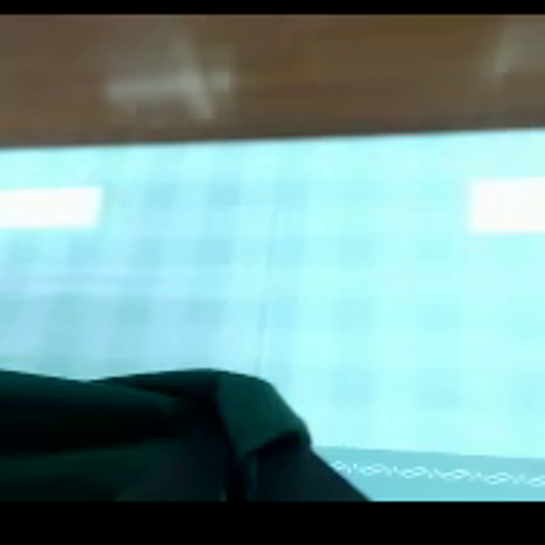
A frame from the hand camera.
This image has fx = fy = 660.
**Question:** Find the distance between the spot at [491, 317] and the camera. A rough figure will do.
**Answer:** The scene depth at the spot at [491, 317] is 65 centimetres.

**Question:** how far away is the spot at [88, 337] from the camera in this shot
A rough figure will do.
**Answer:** Along the camera's viewing axis, the spot at [88, 337] is 70 centimetres out.

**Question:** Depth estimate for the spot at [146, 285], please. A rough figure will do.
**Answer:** The scene depth at the spot at [146, 285] is 72 centimetres.

